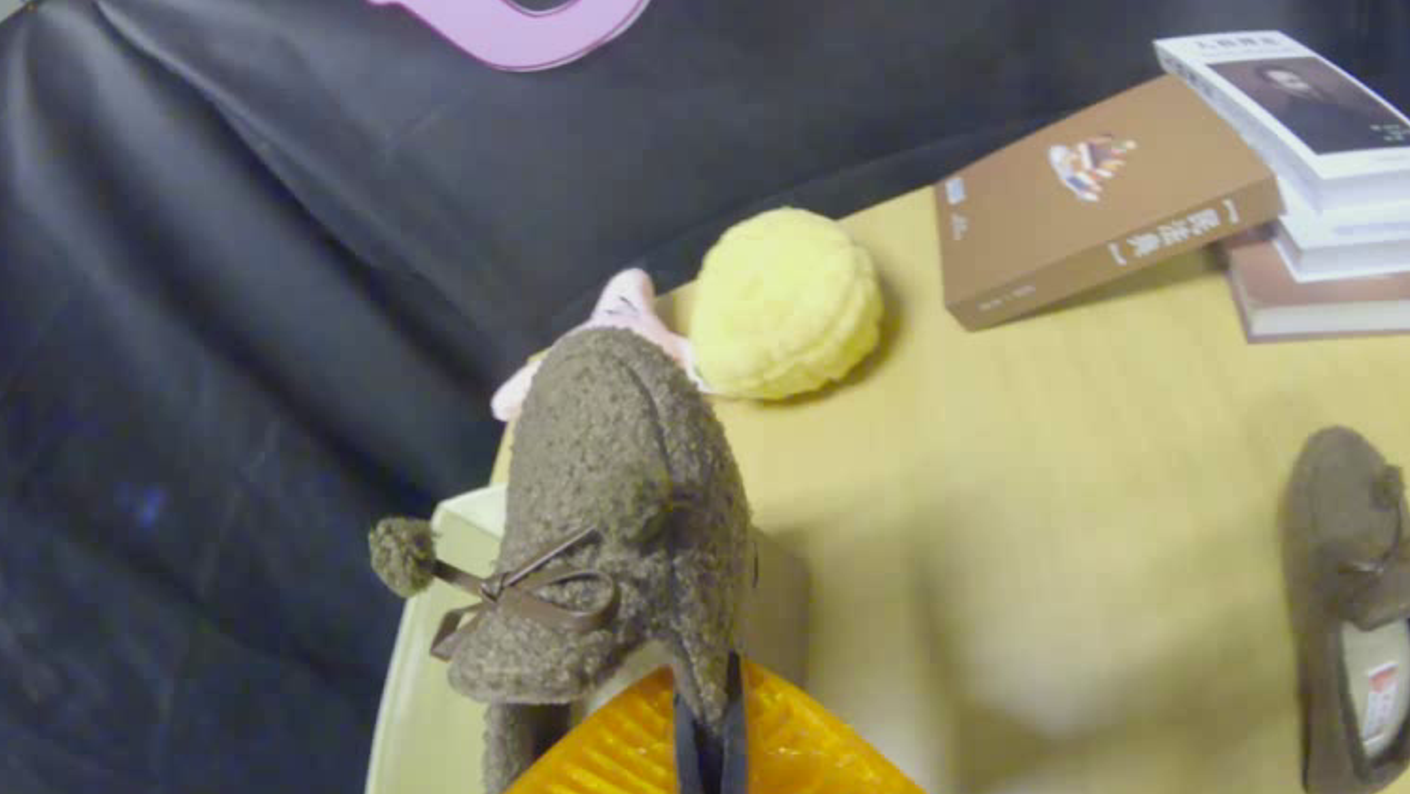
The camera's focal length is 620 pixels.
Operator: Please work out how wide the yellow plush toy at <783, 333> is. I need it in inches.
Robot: 5.6in
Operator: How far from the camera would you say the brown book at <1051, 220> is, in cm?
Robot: 37.7cm
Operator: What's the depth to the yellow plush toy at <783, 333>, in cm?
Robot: 43.0cm
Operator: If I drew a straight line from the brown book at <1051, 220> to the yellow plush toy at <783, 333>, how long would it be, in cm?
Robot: 22.3cm
